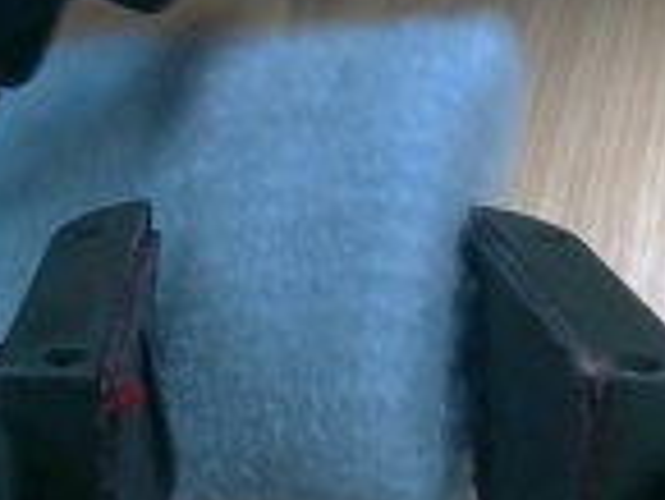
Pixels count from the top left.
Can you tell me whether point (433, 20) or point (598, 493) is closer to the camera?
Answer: Point (598, 493), I think.
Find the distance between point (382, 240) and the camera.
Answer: Roughly 0.093 meters from the viewpoint.
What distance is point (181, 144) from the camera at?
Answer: Its depth is about 0.106 meters.
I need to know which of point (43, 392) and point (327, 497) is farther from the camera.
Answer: That's point (327, 497).
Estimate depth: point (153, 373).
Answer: I'd say 0.087 meters.
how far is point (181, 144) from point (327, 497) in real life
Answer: About 0.040 meters.
